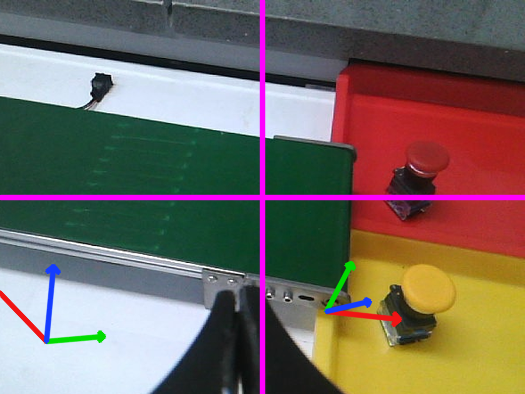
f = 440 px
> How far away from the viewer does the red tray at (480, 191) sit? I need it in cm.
47.0
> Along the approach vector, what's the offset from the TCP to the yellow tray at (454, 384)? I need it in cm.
18.1
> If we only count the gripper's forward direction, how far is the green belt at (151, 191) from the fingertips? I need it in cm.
25.9
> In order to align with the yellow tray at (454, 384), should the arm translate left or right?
right
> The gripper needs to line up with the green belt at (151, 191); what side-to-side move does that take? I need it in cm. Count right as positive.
-7.8
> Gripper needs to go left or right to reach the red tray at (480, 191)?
right
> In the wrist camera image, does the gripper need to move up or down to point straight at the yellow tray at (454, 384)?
down
